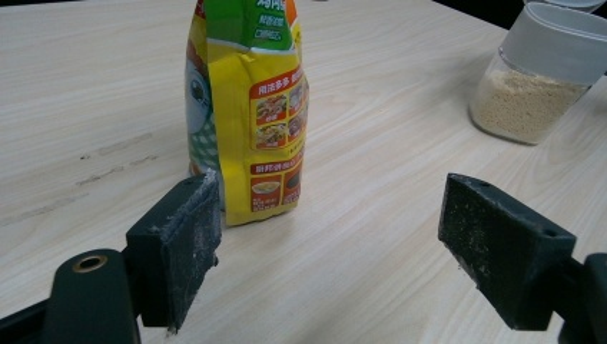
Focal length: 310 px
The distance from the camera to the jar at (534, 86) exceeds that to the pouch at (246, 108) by 5 inches.
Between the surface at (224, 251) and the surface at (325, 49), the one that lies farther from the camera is the surface at (325, 49).
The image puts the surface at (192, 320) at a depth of 6 inches.
